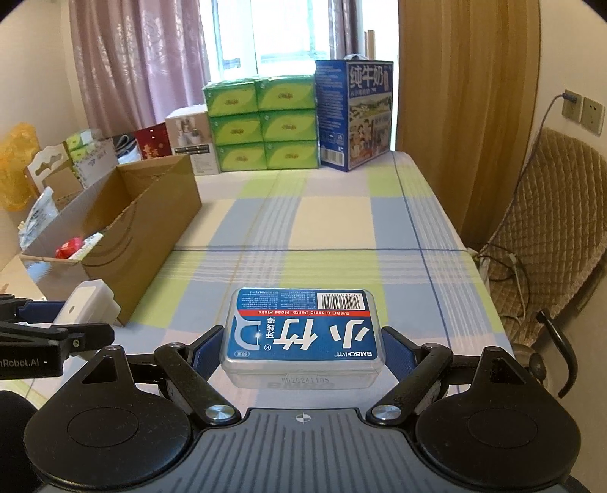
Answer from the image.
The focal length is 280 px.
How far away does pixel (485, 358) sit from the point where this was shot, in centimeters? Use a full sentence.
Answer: Pixel (485, 358) sits 7.3 centimeters from the camera.
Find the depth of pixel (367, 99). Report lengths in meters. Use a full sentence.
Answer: Relative to the camera, pixel (367, 99) sits at a depth of 0.597 meters.
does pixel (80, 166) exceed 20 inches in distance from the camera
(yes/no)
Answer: yes
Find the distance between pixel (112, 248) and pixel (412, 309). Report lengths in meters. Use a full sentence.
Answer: The distance of pixel (112, 248) from pixel (412, 309) is about 0.415 meters.
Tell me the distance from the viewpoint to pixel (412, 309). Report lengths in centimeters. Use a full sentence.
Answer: In camera coordinates, pixel (412, 309) has a depth of 35.3 centimeters.
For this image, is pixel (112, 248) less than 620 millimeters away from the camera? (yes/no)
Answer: yes
